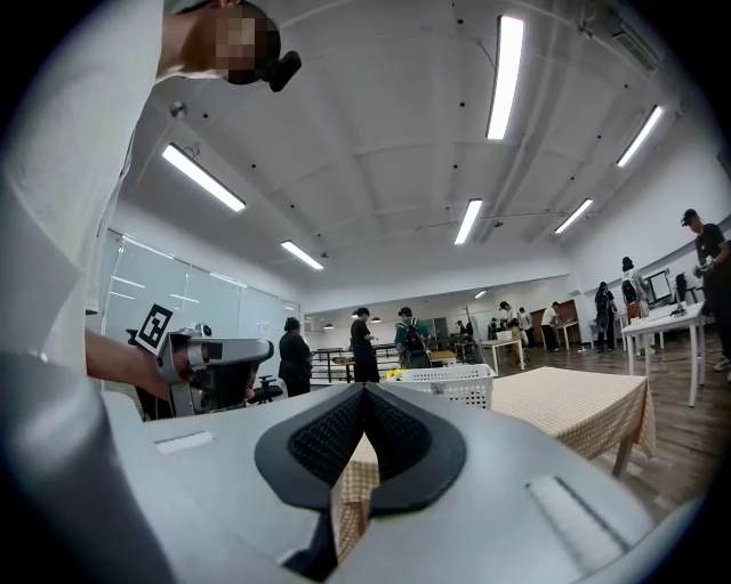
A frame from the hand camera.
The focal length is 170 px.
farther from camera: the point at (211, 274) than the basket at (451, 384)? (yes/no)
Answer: yes
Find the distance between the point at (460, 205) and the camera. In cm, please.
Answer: 309.9 cm
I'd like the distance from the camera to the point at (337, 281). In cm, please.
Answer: 484.6 cm
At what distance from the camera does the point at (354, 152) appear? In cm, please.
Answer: 205.3 cm
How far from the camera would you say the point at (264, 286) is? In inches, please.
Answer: 136.6 in
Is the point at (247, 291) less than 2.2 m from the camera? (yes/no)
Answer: no
